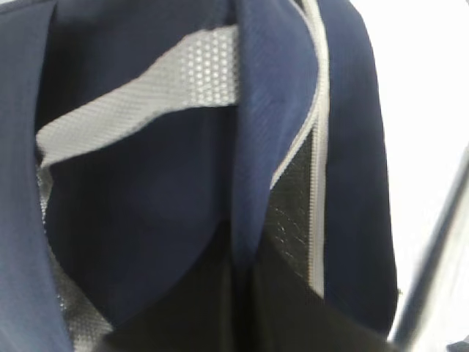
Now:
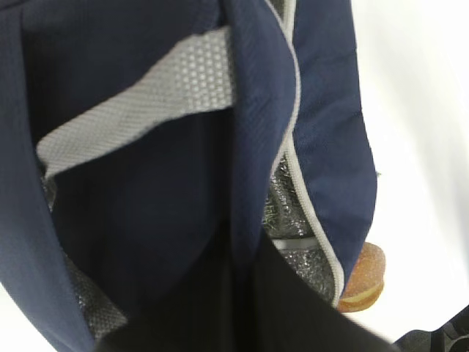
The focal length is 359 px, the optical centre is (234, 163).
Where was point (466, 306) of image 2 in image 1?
out of view
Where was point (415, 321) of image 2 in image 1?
out of view
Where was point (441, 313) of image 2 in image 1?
out of view
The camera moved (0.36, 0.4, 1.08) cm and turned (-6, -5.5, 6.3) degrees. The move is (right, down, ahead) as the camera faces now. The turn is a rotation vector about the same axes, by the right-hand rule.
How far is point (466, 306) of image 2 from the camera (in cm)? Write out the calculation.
Match in image 1: out of view, so can't triangulate
Estimated depth ≈ 48.8 cm
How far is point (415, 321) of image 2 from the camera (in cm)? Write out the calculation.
Match in image 1: out of view, so can't triangulate
Estimated depth ≈ 44.5 cm
